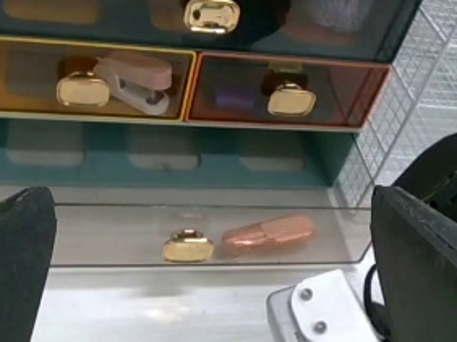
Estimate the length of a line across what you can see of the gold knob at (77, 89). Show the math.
Actual size ≈ 3.7 cm
Edges: (57, 89), (109, 89)
Size in the image = 109 - 57 = 52 px
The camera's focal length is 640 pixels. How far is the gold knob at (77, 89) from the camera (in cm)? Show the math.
Depth = focal length * actual size / size in the image = 640 * 3.7 / 52 = 45.5 cm
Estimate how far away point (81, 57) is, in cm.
46.1
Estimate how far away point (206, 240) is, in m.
0.475
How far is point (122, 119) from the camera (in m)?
0.503
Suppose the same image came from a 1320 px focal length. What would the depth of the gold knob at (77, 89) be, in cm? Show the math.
Depth = focal length * actual size / size in the image = 1320 * 3.7 / 52 = 93.9 cm
